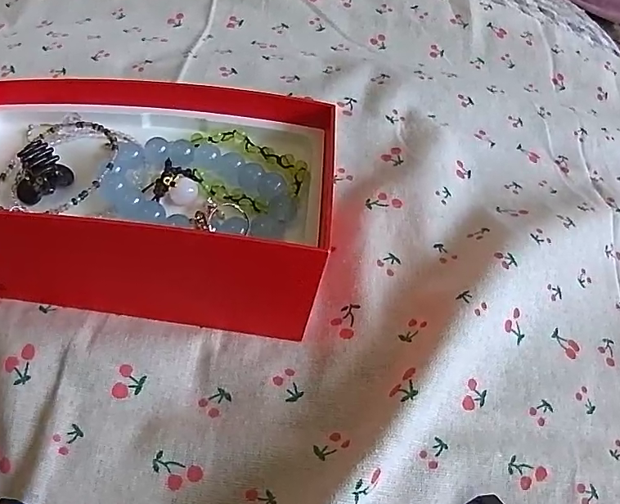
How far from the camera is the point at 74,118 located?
8.59 inches

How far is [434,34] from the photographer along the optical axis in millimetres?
382

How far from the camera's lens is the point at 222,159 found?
0.211 meters

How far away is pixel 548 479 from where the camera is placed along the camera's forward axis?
17.7 cm

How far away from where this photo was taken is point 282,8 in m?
0.374

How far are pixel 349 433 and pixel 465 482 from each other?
51mm

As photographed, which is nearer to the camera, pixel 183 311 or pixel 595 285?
pixel 183 311

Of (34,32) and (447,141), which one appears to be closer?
(447,141)

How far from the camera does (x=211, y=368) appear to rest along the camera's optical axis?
191 millimetres

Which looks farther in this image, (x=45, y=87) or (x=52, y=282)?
(x=45, y=87)

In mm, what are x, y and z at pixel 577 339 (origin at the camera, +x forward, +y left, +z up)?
(230, -138, -38)

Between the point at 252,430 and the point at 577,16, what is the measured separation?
56.8 cm

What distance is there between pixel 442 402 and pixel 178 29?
324 millimetres

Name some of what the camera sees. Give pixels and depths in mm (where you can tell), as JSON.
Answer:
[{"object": "small black clip", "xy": [39, 165], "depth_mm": 181}, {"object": "cherry-print bedsheet", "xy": [533, 354], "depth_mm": 217}, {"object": "pale blue bead bracelet", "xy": [159, 150]}, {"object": "red cardboard box", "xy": [117, 272], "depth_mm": 177}, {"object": "green bead bracelet", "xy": [248, 150]}, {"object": "thin beaded chain", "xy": [77, 132]}]

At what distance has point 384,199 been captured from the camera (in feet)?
0.845

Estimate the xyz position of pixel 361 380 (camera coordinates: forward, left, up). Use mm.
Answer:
(193, -21, -50)

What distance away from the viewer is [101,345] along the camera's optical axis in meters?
0.187

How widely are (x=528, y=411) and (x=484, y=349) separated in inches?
1.35
